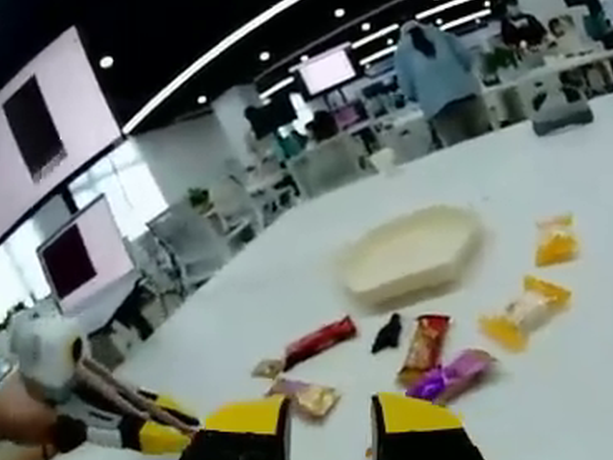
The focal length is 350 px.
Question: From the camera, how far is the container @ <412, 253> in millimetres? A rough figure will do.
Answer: about 482 millimeters

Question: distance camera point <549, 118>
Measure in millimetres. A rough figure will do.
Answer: about 666 millimeters

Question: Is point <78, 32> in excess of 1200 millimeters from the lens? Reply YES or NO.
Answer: NO

